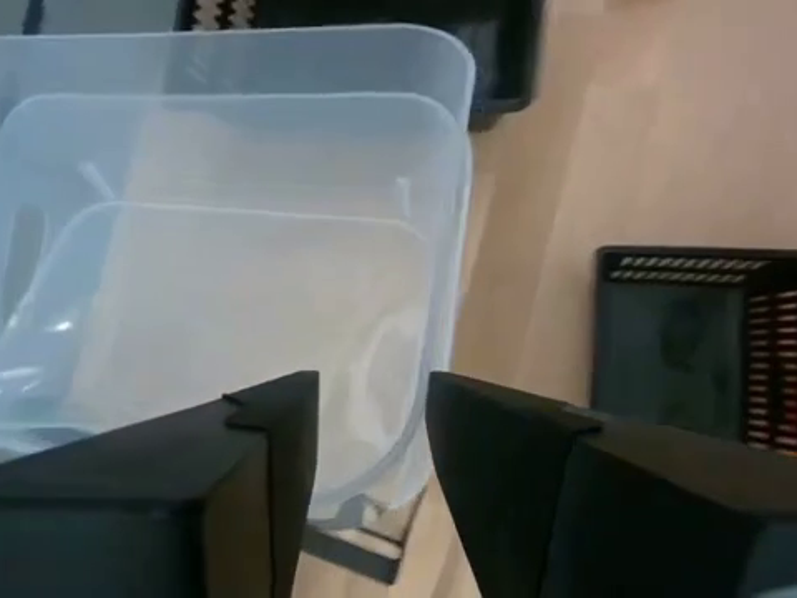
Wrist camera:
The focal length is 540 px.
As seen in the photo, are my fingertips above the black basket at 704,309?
No.
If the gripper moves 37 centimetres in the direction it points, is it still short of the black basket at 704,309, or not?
No.
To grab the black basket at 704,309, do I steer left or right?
Looks like right.
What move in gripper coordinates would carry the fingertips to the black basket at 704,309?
Move 23.4 centimetres right, 6.6 centimetres down and 22.8 centimetres forward.
